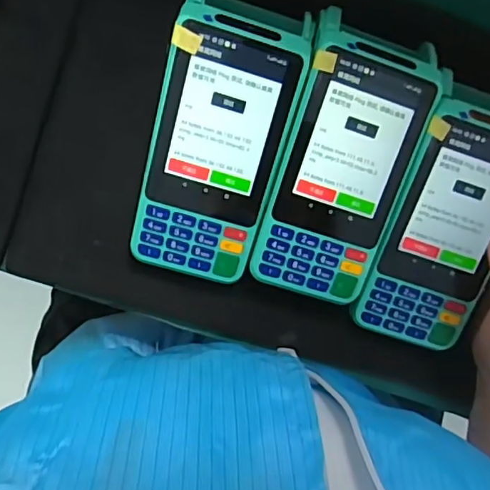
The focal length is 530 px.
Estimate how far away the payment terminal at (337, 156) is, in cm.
32.4
